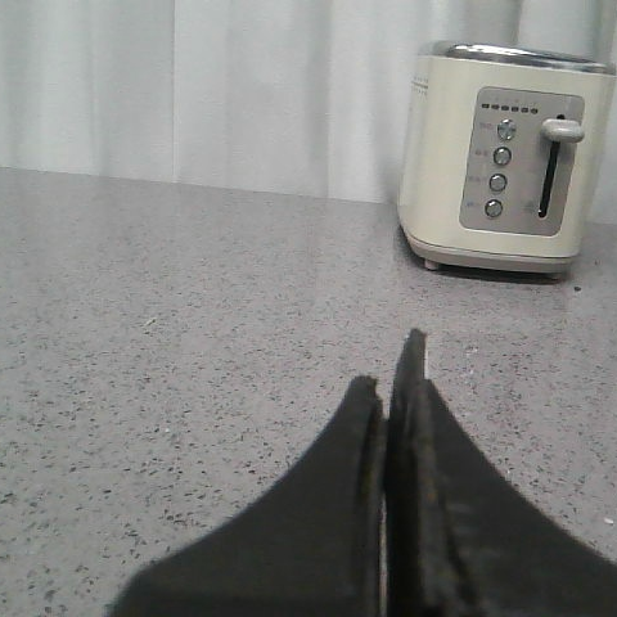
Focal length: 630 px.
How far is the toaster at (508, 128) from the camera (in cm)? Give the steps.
Real size ≈ 16.7 cm
Opposite edges: (492, 268), (517, 50)
Size in the image = √((517 − 492)² + (268 − 50)²) = 219 px
Depth = focal length × real size / size in the image = 630 × 16.7 / 219 = 48.0 cm
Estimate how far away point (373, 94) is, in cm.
72.4
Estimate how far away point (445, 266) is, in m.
0.554
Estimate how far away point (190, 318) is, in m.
0.398
